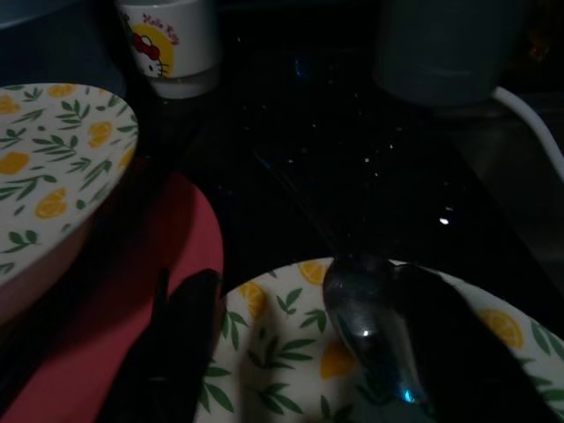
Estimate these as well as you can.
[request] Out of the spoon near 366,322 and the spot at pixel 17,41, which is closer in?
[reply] The spoon near 366,322.
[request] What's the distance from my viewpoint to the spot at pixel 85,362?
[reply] I'd estimate 14.9 cm.
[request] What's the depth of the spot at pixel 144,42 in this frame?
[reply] Depth: 30.5 cm.
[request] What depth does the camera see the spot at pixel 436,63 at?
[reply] About 28.2 cm.
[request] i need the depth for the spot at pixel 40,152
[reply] Roughly 18.3 cm.
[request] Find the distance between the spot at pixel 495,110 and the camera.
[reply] Maybe 33.3 cm.
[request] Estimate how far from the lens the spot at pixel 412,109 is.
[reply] The spot at pixel 412,109 sits about 31.7 cm away.
